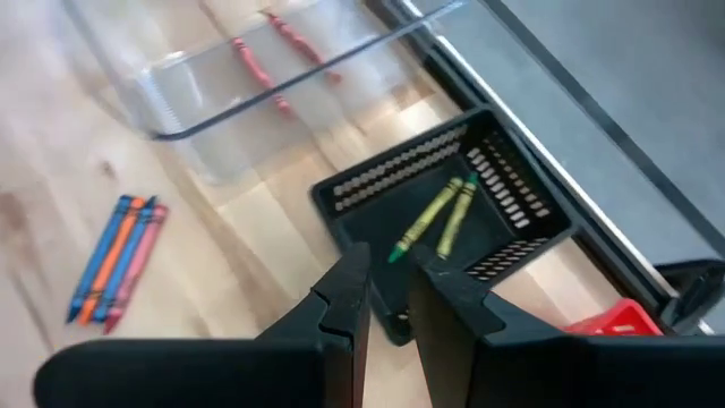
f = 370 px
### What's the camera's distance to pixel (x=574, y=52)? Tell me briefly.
59.9 inches or so.

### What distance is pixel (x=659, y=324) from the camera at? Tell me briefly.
About 10.8 inches.

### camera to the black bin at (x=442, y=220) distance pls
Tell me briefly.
Roughly 11.6 inches from the viewpoint.

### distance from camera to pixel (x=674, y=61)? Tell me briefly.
61.8 inches.

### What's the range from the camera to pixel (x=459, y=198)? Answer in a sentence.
Its depth is about 11.8 inches.

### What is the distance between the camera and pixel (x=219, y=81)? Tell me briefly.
Roughly 12.5 inches.

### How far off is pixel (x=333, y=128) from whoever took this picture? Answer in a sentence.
I'd say 12.5 inches.

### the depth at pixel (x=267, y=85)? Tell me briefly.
Close to 12.6 inches.

